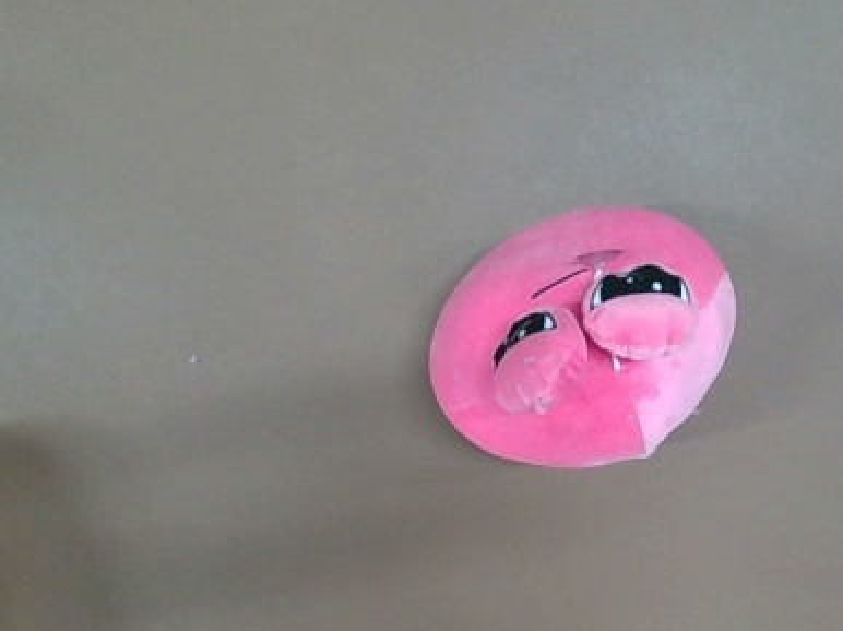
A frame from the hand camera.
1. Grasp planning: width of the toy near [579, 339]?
About 176 millimetres.
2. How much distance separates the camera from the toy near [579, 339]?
About 411 millimetres.
